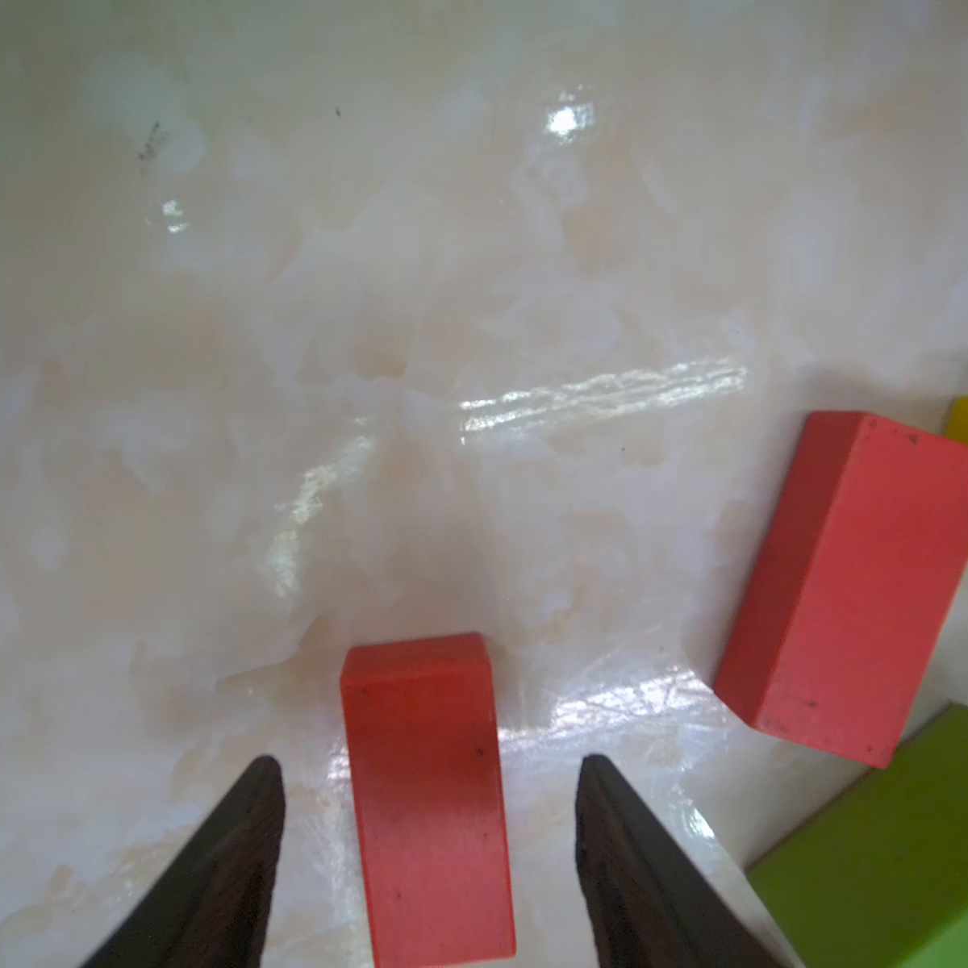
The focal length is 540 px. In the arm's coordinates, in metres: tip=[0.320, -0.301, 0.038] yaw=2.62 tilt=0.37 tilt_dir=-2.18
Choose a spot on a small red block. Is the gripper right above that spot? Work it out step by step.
Small red block: pixel (425, 797)
Going straight down, the gripper lands at: (434, 746)
Offset right in the image ≈ -0.002 m
Offset up in the image ≈ -0.010 m
Image right, in the arm's axes = (cos(yaw), sin(yaw)) = (cos(2.62), sin(2.62)) = (-0.867, 0.498)
Image up, in the arm's axes = (-sin(yaw), cos(yaw)) = (-0.498, -0.867)
Move = offset right × image right + offset up × image up = -0.002 × (-0.867, 0.498) + (-0.010) × (-0.498, -0.867) = (0.007, 0.008) m
Goal = tip + move = (0.320, -0.301) + (0.007, 0.008) = (0.327, -0.293) m
Distance to move = √(0.007² + 0.008²) = 0.011 m
Lined up (within 0.02 m)? 0.011 < 0.02, so yes
